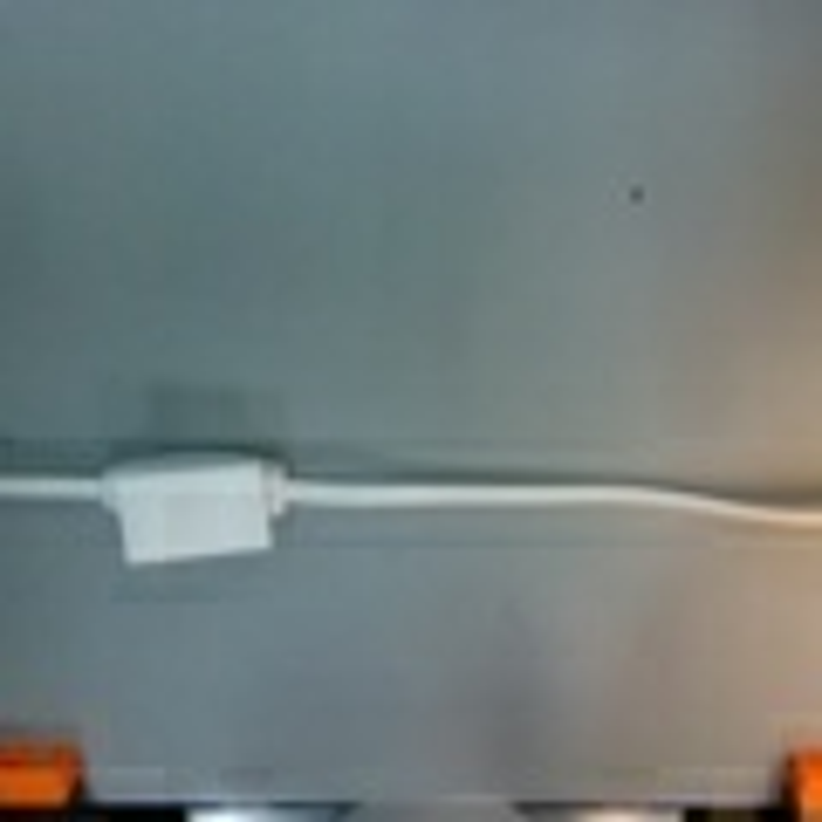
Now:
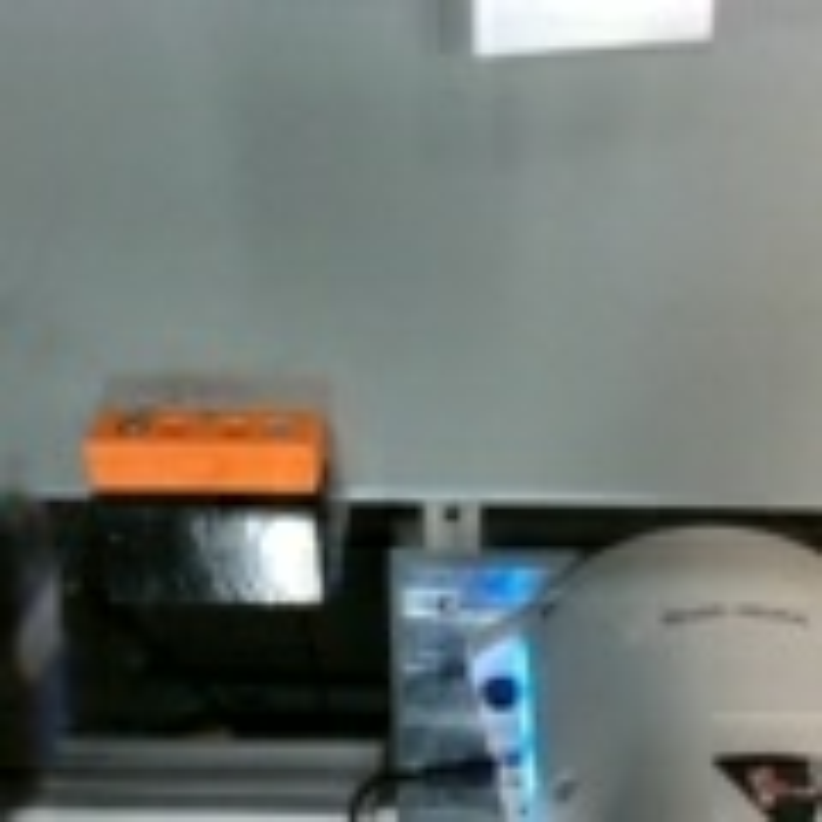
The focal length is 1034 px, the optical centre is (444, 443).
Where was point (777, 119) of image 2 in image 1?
[344, 571]
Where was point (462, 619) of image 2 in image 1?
out of view
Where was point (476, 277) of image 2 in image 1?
[171, 659]
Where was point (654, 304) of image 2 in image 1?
[289, 675]
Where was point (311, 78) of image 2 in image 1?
[54, 549]
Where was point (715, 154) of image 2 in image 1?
[311, 589]
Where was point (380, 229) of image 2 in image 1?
[105, 632]
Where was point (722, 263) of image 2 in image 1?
[327, 650]
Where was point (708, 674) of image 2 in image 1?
out of view
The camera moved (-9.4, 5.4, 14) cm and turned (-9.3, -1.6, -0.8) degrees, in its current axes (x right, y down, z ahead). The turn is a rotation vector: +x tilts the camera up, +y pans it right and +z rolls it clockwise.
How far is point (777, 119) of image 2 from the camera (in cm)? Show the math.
Match in image 1: (344, 571)
Lens distortion: small
With the camera's turn undone = (344, 571) rotated by (9.3, 1.6, 0.8) degrees = (373, 401)
Parallax in x = 373 - 777 = -404 px
Pixels from centre = 373 - 444 = -71 px
Depth = (focal length * move right - pixels from centre * move ahead) / parallax = (1034 * (-9.4) - (-71) * 14) / (-404) = (-9719.6 - (-994)) / (-404) = -8725.6 / (-404) = 21.6 cm
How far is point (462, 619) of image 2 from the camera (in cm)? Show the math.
Match in image 1: out of view, so can't triangulate
Estimated depth ≈ 42.6 cm
